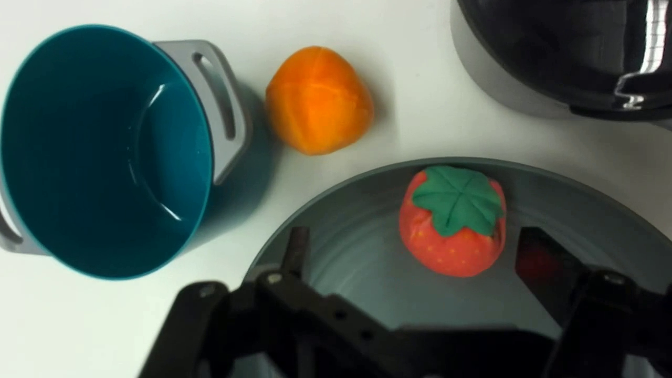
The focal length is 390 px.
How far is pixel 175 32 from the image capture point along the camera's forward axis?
0.804 ft

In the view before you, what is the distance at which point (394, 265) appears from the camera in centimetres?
22.4

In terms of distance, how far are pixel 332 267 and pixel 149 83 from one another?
0.158 meters

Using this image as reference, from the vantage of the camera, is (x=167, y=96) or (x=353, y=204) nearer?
(x=353, y=204)

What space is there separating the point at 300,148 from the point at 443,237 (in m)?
0.086

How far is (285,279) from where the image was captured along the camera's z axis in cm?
11.6

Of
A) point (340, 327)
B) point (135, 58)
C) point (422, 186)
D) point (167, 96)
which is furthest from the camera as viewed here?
point (167, 96)

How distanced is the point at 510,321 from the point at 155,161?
237 mm

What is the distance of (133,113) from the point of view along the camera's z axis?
0.803 feet

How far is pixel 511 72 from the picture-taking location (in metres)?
0.123

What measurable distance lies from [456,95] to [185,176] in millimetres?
174

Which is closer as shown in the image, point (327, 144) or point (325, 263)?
point (327, 144)

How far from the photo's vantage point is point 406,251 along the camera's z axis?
0.221 meters

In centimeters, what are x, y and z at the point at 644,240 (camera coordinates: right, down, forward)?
(13.3, 2.2, 16.7)

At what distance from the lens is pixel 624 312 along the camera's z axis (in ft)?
0.302

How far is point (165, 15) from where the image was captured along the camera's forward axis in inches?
9.65

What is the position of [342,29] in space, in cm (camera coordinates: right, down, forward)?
(0.3, -9.2, 22.1)

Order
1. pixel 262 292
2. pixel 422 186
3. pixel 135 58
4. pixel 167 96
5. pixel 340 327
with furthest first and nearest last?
pixel 167 96 > pixel 135 58 > pixel 422 186 > pixel 262 292 > pixel 340 327

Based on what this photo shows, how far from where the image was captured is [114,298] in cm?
28.4

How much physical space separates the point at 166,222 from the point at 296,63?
136 millimetres

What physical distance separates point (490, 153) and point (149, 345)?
269 millimetres

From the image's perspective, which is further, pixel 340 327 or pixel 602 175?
pixel 602 175

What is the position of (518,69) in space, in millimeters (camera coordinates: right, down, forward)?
(58, -38, 122)
